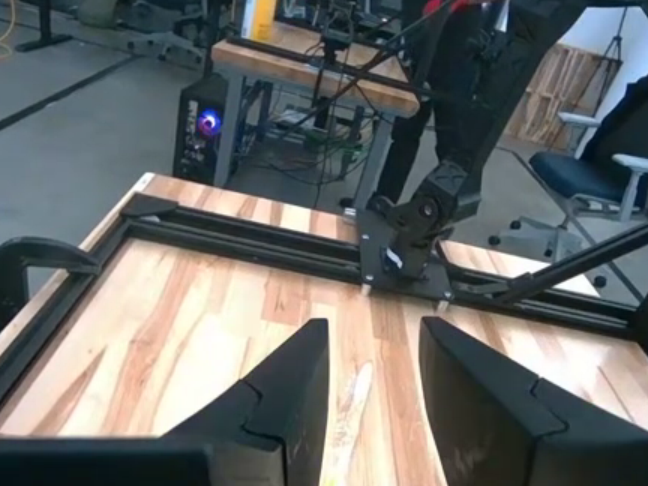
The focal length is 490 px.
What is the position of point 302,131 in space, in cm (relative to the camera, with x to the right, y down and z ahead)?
(-12.9, -66.6, 291.9)

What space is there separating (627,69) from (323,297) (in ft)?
16.310

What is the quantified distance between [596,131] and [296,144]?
172.1cm

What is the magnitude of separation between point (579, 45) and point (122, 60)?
4135 mm

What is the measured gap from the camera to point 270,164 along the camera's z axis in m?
2.576

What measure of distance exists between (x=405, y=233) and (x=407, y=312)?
0.102 m

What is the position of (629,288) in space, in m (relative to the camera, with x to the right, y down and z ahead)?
(1.552, 0.233, 2.417)

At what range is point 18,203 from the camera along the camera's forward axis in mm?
2052

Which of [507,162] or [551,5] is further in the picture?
[507,162]

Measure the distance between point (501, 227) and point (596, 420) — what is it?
303.1 cm

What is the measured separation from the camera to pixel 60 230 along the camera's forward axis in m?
1.962

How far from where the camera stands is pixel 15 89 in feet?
9.986

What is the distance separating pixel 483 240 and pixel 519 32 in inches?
91.47

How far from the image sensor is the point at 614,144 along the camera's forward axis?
2.588m

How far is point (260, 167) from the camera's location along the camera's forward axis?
2.546m

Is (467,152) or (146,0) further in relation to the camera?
(146,0)

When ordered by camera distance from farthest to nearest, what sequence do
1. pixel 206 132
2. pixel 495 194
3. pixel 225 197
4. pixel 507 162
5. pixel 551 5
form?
pixel 507 162 → pixel 495 194 → pixel 206 132 → pixel 225 197 → pixel 551 5

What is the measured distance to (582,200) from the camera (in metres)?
2.441

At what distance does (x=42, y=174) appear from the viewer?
89.83 inches

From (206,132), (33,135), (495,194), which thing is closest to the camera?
(206,132)

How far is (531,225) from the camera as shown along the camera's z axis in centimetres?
288.1

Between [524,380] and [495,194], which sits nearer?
[524,380]

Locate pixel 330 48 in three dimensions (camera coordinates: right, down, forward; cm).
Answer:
(2.5, -70.1, 176.2)
